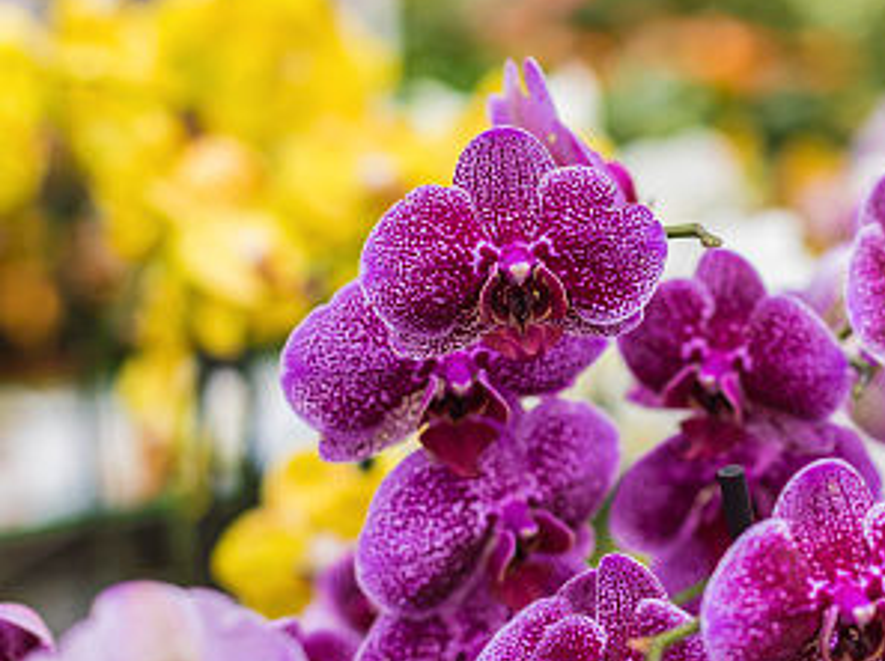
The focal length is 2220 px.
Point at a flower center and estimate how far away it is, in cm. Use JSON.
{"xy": [519, 302], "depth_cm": 54.8}
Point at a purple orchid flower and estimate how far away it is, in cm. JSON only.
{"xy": [409, 388], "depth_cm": 57.4}
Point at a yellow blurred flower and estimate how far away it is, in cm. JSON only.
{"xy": [296, 531], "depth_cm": 82.3}
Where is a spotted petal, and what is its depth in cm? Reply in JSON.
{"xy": [350, 379], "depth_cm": 56.6}
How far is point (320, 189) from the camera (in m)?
0.974
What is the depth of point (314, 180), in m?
0.976
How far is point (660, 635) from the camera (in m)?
0.516
